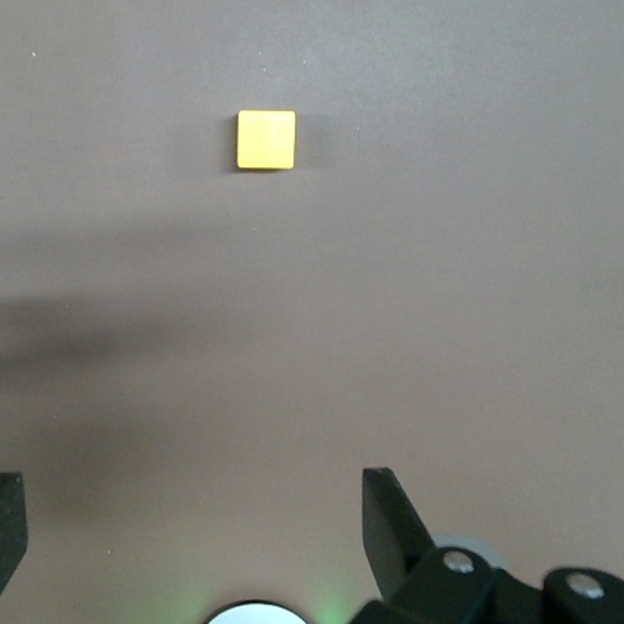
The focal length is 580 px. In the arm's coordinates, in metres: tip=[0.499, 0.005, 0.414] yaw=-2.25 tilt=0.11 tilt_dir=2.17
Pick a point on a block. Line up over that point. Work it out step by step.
Block: pixel (266, 140)
Where the gripper would land: (230, 238)
Error right in the image ≈ 0.034 m
Error up in the image ≈ 0.097 m
Image right, in the arm's axes = (cos(yaw), sin(yaw)) = (cos(-2.25), sin(-2.25)) = (-0.628, -0.778)
Image up, in the arm's axes = (-sin(yaw), cos(yaw)) = (0.778, -0.628)
Move = error right × image right + error up × image up = 0.034 × (-0.628, -0.778) + 0.097 × (0.778, -0.628) = (0.054, -0.087) m
New position = tip + move = (0.499, 0.005) + (0.054, -0.087) = (0.553, -0.082) m
Length of the move = √(0.054² + (-0.087)²) = 0.102 m
Lined up before the move (within 0.02 m)? 0.102 ≥ 0.02, so no
